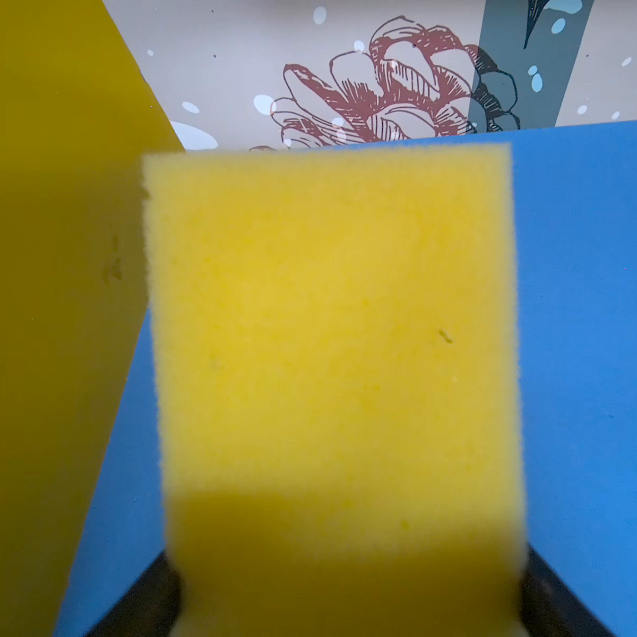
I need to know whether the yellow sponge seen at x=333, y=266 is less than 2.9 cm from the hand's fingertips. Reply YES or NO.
NO
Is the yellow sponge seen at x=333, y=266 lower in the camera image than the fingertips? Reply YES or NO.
NO
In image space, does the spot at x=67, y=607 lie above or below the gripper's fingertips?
below
